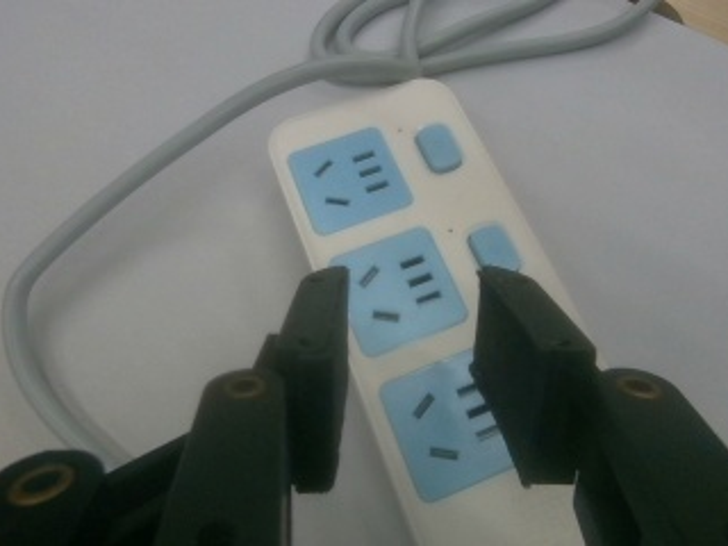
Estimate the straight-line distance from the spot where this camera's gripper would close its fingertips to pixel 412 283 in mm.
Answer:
41

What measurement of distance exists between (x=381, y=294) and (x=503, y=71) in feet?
0.43

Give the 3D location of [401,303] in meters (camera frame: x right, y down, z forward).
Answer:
(0.011, 0.009, 0.150)

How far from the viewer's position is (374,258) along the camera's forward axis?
6.13 inches

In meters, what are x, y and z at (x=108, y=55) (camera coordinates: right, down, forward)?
(-0.116, -0.099, 0.225)

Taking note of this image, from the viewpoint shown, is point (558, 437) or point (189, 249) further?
point (189, 249)

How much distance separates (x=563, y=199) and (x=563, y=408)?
5.55 inches

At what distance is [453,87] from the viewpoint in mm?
216

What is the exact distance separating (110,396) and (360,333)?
93 mm

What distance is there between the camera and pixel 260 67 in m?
0.22

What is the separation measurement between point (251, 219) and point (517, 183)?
107 millimetres

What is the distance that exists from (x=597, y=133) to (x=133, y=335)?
0.658 feet

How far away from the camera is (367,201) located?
0.16 meters

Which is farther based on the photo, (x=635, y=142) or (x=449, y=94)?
(x=635, y=142)

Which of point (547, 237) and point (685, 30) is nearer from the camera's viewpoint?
point (547, 237)

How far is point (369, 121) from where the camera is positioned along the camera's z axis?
6.90 inches

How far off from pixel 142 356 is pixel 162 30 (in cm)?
15.3

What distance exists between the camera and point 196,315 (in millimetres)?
181

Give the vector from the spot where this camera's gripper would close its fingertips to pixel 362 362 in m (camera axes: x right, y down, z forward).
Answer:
(-0.010, 0.020, 0.032)

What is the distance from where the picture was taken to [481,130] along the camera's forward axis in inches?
8.16

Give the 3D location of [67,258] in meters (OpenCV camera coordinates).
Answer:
(-0.114, -0.006, 0.190)

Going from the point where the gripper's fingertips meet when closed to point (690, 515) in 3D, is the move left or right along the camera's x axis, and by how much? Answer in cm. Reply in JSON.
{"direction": "right", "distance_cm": 2.2}

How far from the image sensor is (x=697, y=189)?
196mm

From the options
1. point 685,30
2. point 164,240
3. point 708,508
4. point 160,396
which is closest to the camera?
point 708,508

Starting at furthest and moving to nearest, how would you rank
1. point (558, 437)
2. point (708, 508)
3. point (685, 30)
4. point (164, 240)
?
1. point (685, 30)
2. point (164, 240)
3. point (558, 437)
4. point (708, 508)

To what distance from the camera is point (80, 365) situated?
0.574 ft

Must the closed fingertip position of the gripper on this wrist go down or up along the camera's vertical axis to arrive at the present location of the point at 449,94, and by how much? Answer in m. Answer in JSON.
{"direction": "up", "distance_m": 0.072}
